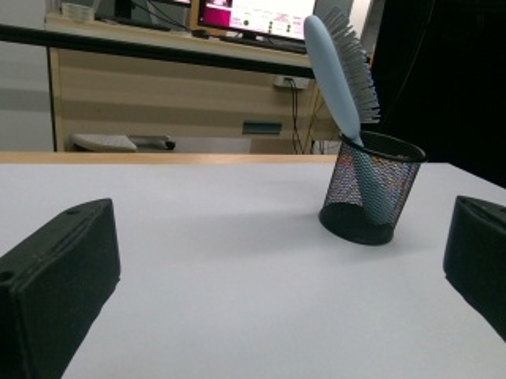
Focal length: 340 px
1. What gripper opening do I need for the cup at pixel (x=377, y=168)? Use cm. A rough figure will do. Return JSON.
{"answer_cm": 8}
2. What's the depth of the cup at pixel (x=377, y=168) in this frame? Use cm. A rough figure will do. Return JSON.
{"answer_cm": 32}
